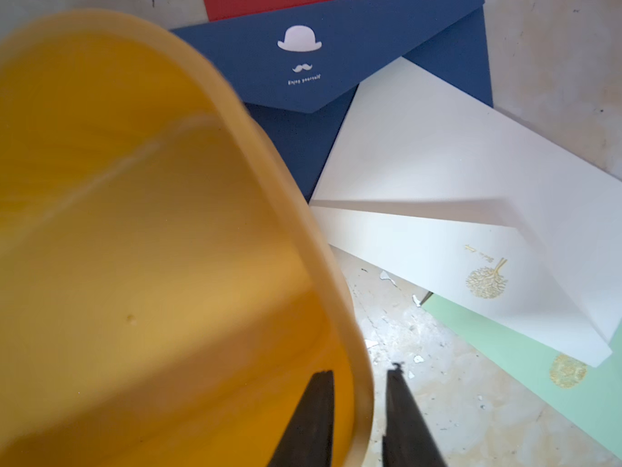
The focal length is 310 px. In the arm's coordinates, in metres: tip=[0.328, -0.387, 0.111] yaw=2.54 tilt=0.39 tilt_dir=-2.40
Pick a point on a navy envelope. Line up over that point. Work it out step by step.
Navy envelope: pixel (295, 58)
Where the gripper would land: (352, 390)
Gap right in the image ~ -0.024 m
Gap up in the image ~ 0.124 m
Image right, in the arm's axes = (cos(yaw), sin(yaw)) = (cos(2.54), sin(2.54)) = (-0.824, 0.566)
Image up, in the arm's axes = (-sin(yaw), cos(yaw)) = (-0.566, -0.824)
Move = gap right * image right + gap up * image up = -0.024 * (-0.824, 0.566) + 0.124 * (-0.566, -0.824) = (-0.050, -0.116) m
New position = tip + move = (0.328, -0.387) + (-0.050, -0.116) = (0.278, -0.503) m
Distance to move = sqrt((-0.050)**2 + (-0.116)**2) = 0.126 m
Lined up already (within 0.02 m)? 0.126 >= 0.02, so no
